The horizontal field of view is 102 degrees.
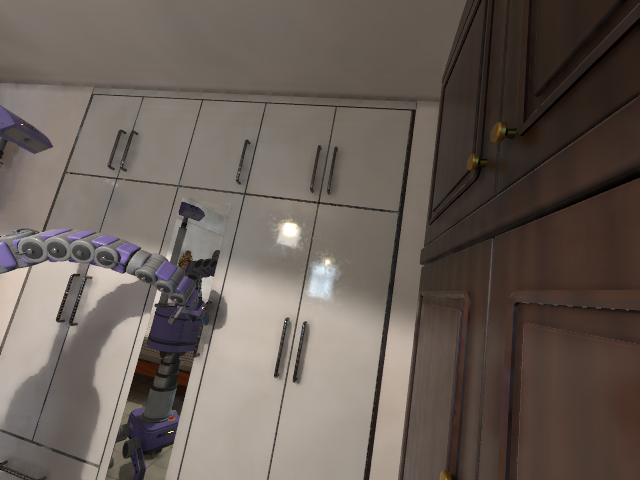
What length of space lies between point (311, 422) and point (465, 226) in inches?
39.34

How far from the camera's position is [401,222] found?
3.762ft

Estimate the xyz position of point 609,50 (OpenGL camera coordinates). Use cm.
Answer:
(22.7, 14.9, -20.4)

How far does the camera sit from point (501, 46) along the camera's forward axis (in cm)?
42.1

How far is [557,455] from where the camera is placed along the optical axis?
0.193 metres

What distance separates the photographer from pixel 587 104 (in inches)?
8.68

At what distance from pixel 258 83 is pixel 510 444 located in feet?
4.998

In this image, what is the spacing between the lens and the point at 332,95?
129.7cm

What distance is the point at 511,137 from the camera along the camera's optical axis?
1.106 feet

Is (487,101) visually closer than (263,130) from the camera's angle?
Yes

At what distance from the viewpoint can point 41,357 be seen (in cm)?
128.3

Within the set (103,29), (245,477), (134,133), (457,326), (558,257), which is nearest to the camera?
(558,257)

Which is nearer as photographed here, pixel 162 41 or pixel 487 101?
pixel 487 101

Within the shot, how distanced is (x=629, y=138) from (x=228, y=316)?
1.249m

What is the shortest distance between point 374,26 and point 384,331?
3.752 feet

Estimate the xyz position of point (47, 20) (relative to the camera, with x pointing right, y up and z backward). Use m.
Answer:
(-1.206, 0.972, -1.152)

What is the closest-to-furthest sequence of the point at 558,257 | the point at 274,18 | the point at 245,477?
the point at 558,257, the point at 274,18, the point at 245,477

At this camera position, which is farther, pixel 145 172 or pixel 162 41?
pixel 145 172

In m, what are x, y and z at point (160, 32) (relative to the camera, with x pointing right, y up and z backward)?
(-0.680, 0.885, -1.110)

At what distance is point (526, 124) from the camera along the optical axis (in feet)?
0.988

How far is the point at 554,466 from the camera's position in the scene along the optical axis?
0.194m

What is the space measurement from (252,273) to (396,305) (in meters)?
0.649

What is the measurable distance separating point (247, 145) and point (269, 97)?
11.34 inches
